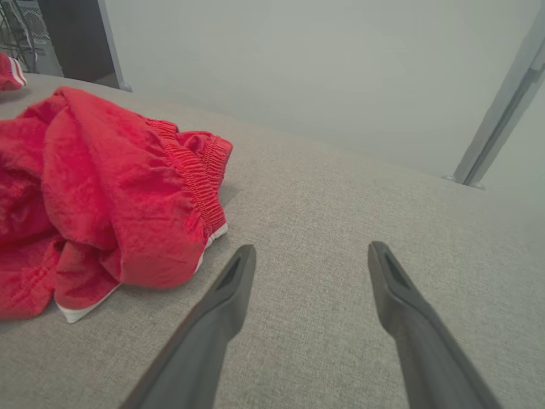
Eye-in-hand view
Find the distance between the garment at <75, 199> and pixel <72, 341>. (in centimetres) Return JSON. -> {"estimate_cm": 8.9}
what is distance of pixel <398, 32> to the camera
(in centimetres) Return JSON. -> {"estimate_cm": 54.7}
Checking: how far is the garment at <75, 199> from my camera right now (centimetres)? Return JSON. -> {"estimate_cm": 15.6}
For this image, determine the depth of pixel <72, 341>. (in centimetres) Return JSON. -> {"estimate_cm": 17.5}
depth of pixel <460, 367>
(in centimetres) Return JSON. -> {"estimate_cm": 5.4}
